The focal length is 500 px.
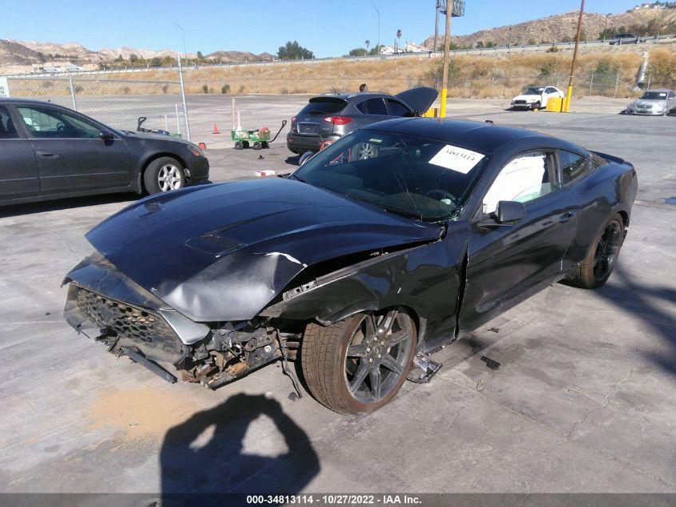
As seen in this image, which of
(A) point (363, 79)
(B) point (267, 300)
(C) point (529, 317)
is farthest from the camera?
(A) point (363, 79)

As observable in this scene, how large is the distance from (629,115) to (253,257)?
3047cm

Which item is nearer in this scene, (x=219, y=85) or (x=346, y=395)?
(x=346, y=395)

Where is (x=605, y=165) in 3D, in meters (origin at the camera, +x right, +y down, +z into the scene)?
(2.62, -0.87, 4.90)

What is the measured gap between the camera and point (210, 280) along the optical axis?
8.02ft

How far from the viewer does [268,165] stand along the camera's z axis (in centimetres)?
1149

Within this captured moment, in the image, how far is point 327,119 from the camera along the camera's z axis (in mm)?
10968

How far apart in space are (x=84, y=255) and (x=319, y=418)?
3.75 metres

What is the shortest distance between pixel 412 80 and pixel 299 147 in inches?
1588

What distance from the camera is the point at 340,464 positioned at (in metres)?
2.60

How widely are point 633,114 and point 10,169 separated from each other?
30.4m

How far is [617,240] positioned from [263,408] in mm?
4042

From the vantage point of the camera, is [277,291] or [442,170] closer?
[277,291]

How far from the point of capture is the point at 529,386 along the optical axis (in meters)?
3.35

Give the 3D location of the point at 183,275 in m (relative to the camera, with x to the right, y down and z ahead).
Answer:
(-0.77, 0.11, 2.48)

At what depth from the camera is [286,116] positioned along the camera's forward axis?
83.2 ft

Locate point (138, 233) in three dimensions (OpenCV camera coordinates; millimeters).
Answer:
(-1188, -120, 2972)

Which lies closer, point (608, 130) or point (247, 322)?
point (247, 322)

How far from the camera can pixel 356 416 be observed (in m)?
2.97

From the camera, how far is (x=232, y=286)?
243cm

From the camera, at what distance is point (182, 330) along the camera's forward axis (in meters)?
2.43

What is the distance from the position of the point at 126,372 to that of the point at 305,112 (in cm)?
916

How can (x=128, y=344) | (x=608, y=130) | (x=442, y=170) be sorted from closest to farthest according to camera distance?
(x=128, y=344)
(x=442, y=170)
(x=608, y=130)
